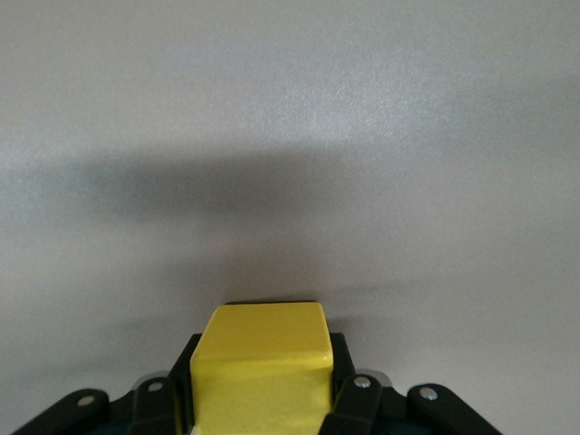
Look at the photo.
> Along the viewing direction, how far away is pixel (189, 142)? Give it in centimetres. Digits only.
14.8
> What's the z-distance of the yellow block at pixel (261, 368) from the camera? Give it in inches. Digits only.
4.6
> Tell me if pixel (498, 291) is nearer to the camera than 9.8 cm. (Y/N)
N.
